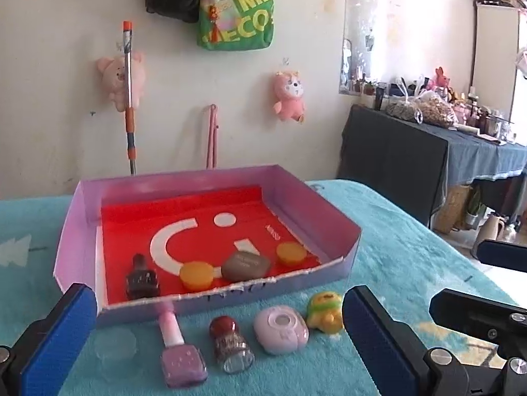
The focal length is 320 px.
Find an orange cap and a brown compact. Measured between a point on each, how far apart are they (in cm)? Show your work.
Orange cap: at (197, 275), depth ≈ 32.7 cm
Brown compact: at (245, 266), depth ≈ 34.2 cm
Gap in the image plane ≈ 5.1 cm
Depth gap = 34.2 - 32.7 = 1.5 cm
Distance = sqrt(gap in the image plane^2 + depth gap^2) = sqrt(5.1^2 + 1.5^2) = 5.3 cm
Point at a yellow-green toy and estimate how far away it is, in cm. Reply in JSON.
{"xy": [325, 311], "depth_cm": 26.6}
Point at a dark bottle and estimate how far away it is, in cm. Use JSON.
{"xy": [141, 278], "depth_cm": 31.2}
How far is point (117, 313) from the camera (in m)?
0.258
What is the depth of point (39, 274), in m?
0.332
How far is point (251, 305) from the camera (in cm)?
31.5
